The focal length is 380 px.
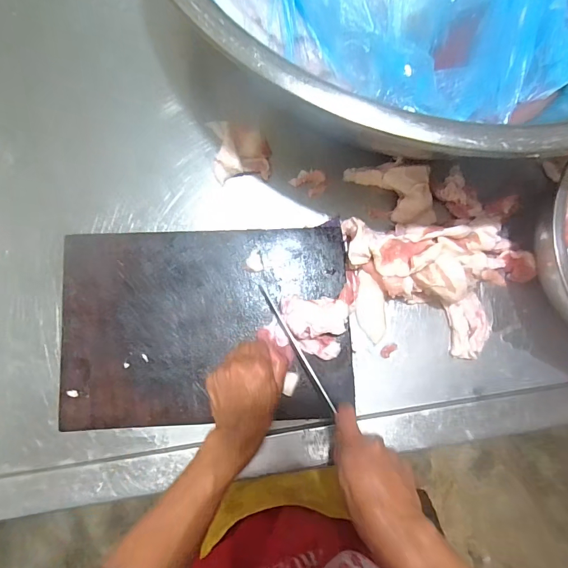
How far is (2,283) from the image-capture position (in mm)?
529

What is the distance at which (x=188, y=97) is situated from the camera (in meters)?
0.56

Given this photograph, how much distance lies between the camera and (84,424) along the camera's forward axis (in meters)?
0.48

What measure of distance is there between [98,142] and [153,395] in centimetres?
37.9

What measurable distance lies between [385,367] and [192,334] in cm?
27.0

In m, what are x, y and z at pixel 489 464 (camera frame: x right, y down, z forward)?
(0.712, 0.624, 1.321)

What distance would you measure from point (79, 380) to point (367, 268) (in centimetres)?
40.2

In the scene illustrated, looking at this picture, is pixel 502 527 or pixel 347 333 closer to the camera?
pixel 347 333

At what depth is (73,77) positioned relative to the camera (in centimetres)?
57.9

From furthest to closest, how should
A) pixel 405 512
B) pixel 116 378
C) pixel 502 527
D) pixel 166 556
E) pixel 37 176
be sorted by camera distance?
1. pixel 502 527
2. pixel 37 176
3. pixel 116 378
4. pixel 405 512
5. pixel 166 556

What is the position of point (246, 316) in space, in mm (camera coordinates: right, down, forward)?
(-49, 43, 504)

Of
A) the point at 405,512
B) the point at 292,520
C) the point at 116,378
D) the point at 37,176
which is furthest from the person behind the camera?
the point at 37,176

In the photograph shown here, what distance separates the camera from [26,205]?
21.53 inches

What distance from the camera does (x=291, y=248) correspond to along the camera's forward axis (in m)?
0.52

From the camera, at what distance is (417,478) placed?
4.260ft

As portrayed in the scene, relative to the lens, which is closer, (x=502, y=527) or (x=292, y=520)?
(x=292, y=520)

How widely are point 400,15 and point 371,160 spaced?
18.3cm

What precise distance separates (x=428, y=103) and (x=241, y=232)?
0.31 m

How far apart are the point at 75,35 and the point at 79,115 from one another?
0.13 meters

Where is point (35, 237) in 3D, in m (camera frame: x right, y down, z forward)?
(-0.352, -0.066, 0.539)

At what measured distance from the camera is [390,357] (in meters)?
0.54

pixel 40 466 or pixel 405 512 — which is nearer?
pixel 405 512

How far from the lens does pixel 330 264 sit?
1.691ft
